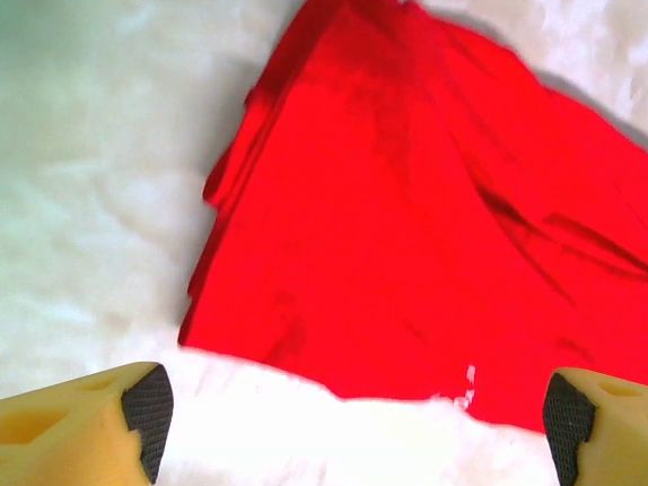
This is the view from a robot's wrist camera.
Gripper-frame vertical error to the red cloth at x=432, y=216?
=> Down by 2.2 centimeters.
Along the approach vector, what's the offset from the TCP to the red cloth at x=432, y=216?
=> 13.4 centimeters.
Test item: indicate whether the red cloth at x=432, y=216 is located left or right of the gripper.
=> Right.
